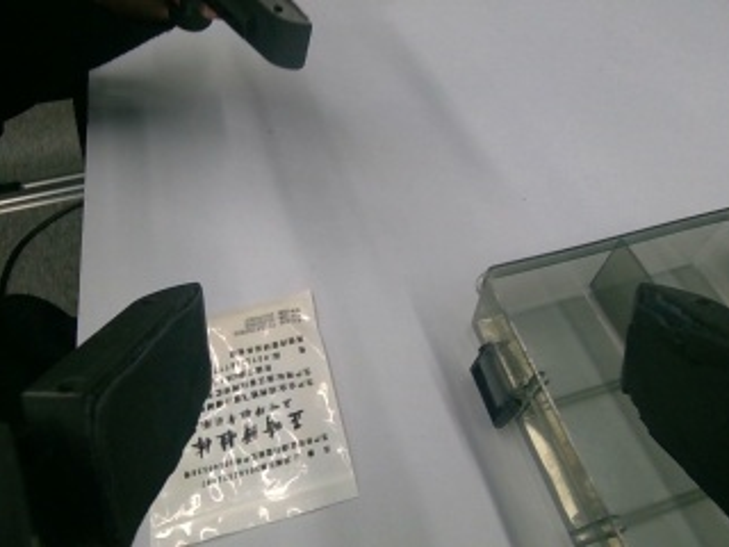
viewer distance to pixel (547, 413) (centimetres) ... 16.6
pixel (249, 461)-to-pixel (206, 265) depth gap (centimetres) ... 5.4
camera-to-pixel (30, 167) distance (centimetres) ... 113.8
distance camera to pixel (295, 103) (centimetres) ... 32.2
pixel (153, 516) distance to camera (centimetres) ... 18.5
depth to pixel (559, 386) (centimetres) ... 21.3
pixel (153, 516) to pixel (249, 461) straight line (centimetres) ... 3.9
